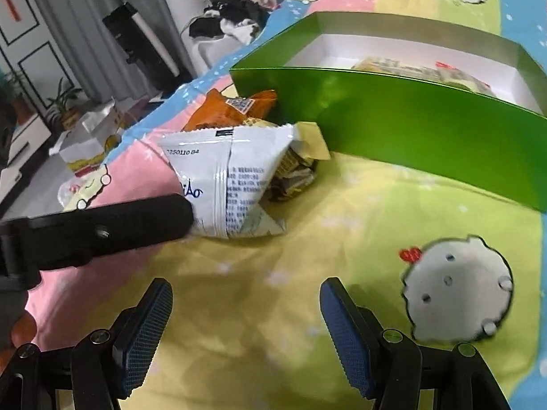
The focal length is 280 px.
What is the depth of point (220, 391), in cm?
11.3
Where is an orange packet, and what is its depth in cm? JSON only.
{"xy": [232, 106], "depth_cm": 18.3}
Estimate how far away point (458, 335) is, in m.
0.10
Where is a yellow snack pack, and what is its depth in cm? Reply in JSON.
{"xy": [418, 71], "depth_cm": 22.6}
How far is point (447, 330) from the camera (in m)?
0.10
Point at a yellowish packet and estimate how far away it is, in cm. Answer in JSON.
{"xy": [297, 169], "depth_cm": 16.1}
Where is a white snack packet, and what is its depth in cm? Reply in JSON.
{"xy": [232, 182], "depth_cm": 13.8}
